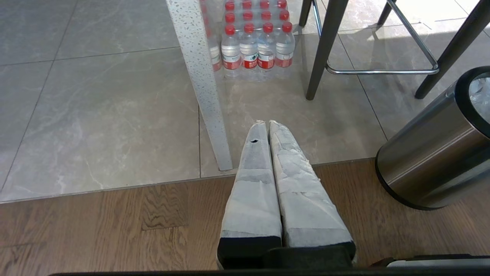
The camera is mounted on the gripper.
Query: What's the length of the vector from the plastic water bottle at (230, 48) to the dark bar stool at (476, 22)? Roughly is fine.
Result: Somewhere around 26 inches.
